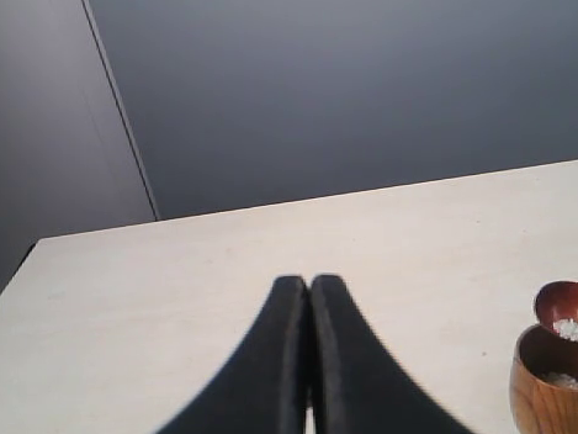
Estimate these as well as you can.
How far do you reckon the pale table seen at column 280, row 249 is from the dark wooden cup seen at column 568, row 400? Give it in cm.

Around 38.9cm

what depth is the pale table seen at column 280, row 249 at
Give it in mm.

Around 724mm

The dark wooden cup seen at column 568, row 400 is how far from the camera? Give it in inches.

Around 15.3in

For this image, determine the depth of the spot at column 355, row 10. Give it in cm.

Around 94.5cm

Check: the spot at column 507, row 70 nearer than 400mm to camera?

No

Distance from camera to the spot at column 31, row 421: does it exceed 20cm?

Yes

